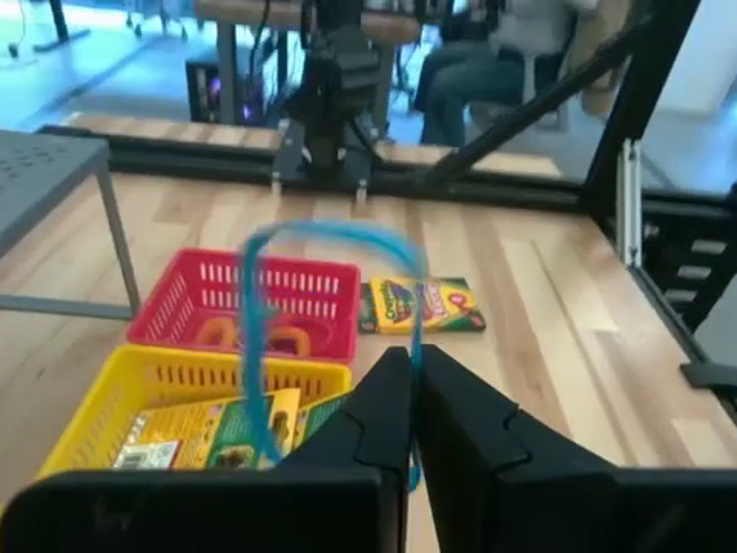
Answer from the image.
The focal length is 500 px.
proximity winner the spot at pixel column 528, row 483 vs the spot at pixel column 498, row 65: spot at pixel column 528, row 483
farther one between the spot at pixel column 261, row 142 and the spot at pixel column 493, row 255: spot at pixel column 261, row 142
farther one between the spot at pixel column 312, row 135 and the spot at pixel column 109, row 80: spot at pixel column 109, row 80
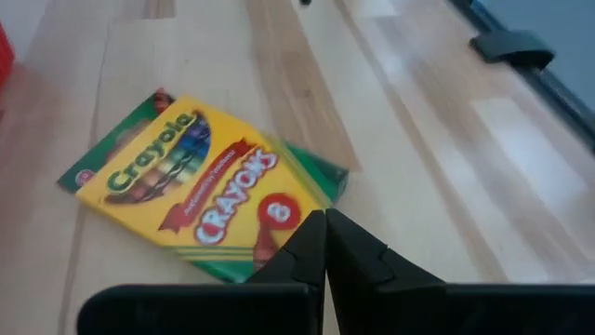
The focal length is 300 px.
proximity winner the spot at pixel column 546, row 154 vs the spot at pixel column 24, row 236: spot at pixel column 24, row 236
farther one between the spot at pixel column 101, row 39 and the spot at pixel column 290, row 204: spot at pixel column 101, row 39
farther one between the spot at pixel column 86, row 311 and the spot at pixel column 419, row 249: spot at pixel column 419, row 249
